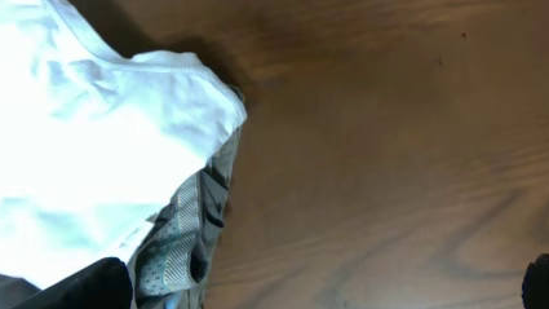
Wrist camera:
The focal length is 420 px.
Looking down the gripper's axis, how far ahead of the tips is the white garment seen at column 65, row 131? Answer in centimetres.
Around 20.8 cm.
Give the horizontal offset in the image from the fingertips to the white garment. Answer in centimetres.
Left by 19.7 cm.
